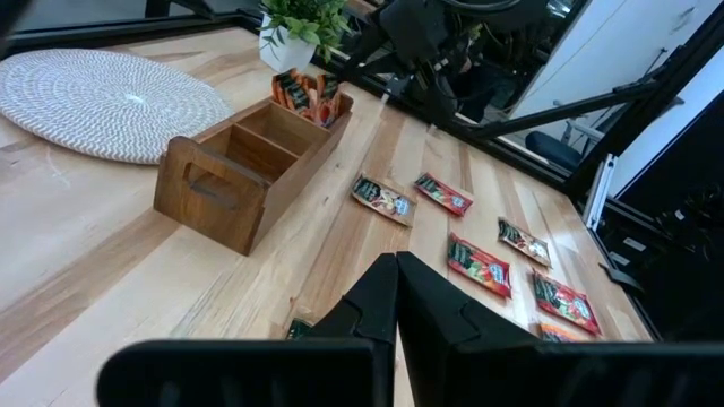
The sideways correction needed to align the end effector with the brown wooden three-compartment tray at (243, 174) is 0.088m to the left.
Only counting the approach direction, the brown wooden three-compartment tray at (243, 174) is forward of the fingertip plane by 0.133m.
